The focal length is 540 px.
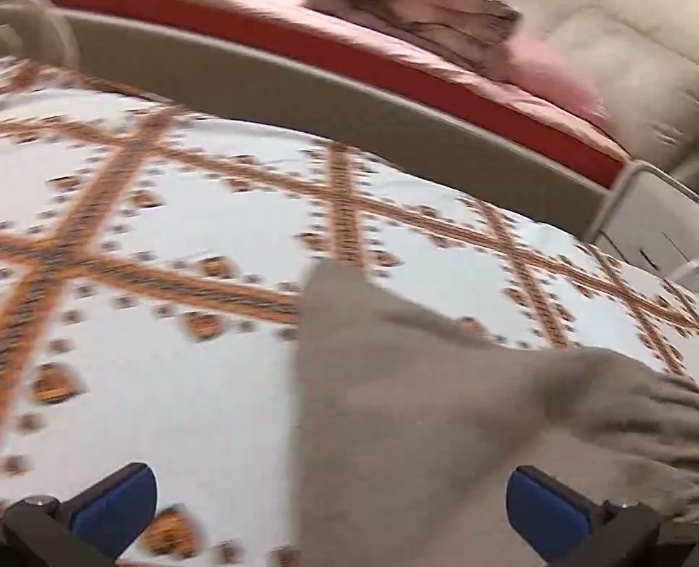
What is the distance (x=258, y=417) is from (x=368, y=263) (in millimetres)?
194

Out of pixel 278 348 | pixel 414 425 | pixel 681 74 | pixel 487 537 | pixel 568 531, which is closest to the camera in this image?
pixel 568 531

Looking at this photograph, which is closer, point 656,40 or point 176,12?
point 176,12

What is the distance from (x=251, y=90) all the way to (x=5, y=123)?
2.269 ft

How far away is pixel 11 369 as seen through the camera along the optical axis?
0.732 ft

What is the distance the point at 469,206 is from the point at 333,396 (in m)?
0.42

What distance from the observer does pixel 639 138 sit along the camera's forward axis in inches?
51.83

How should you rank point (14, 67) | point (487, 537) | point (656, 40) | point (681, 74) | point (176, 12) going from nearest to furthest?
point (487, 537), point (14, 67), point (176, 12), point (681, 74), point (656, 40)

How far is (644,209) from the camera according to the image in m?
1.18

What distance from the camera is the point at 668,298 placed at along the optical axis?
28.17 inches

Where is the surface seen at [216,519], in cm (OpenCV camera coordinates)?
(-5.6, 9.9, 20.9)

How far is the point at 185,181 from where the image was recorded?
0.43 meters

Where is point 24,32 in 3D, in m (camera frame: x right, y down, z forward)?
(-0.401, -0.329, 0.538)

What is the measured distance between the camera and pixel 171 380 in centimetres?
26.1

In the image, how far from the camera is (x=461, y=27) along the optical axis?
3.996ft

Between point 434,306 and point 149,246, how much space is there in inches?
8.50

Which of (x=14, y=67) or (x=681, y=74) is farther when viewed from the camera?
(x=681, y=74)

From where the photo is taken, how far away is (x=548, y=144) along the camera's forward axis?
4.086 ft

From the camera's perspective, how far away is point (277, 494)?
0.759 feet

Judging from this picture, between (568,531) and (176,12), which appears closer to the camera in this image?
(568,531)

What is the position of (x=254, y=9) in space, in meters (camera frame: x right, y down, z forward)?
(-0.193, -0.582, 1.024)

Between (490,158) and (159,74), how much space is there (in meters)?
0.74

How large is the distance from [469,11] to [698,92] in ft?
2.24
